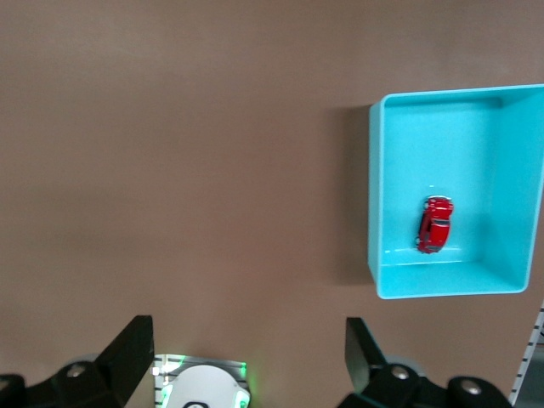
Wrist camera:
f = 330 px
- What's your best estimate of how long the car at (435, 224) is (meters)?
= 0.105
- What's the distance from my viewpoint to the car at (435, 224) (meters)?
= 0.571
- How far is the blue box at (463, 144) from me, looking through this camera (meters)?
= 0.567
